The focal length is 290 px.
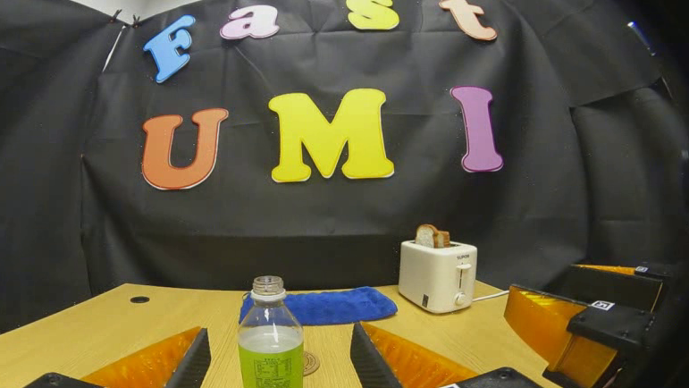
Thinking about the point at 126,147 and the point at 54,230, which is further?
the point at 126,147

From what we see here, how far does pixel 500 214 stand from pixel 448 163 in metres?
0.243

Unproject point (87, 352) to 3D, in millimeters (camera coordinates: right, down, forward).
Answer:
(-380, 281, 235)

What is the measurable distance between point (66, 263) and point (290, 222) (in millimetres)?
743

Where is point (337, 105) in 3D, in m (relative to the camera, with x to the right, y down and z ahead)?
(-0.011, -0.287, 0.792)

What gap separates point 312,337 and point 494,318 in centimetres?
36.4

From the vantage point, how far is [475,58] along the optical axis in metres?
0.838

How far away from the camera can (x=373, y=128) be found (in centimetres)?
78.9

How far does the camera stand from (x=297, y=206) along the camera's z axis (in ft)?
2.446

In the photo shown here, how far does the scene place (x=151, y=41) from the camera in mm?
819

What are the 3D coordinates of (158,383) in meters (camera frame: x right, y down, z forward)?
(-0.067, 0.084, 0.069)

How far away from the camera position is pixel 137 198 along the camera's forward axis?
0.700 m

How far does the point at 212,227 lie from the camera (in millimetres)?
713

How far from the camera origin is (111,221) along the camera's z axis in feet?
2.258

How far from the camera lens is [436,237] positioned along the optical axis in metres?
0.623

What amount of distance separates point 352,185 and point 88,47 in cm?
122.6

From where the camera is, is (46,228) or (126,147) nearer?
(46,228)

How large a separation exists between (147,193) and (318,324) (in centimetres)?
65.5

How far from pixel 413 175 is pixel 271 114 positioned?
446mm

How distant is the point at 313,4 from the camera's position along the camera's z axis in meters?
0.848
